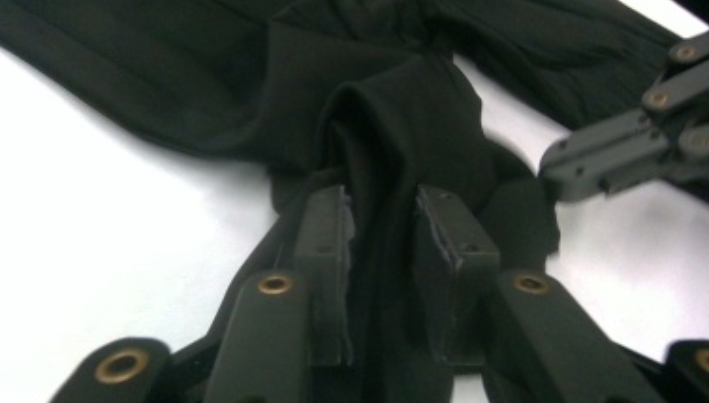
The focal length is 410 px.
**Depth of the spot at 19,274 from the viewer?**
approximately 11.9 cm

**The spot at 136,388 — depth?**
approximately 5.2 cm

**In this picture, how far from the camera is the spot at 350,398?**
approximately 9.9 cm

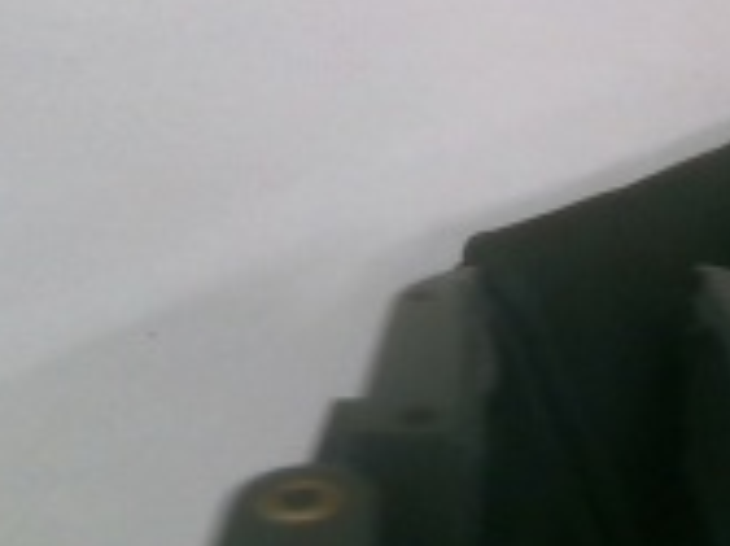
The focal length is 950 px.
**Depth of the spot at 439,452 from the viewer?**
approximately 7.2 cm

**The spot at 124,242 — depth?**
approximately 12.7 cm

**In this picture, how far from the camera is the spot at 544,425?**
approximately 10.3 cm

